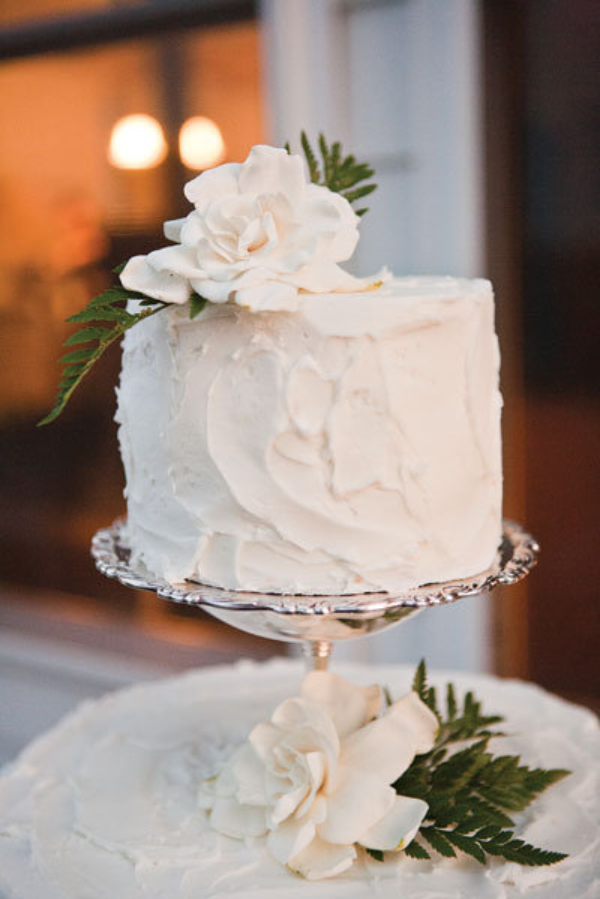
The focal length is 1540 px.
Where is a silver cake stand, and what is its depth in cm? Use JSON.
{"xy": [317, 610], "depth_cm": 59.7}
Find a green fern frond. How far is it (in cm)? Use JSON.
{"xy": [102, 336], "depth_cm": 59.5}
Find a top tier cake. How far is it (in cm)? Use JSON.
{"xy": [303, 403], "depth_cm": 60.8}
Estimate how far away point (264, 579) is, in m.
0.624
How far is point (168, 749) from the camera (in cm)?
74.8
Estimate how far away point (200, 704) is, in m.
0.812
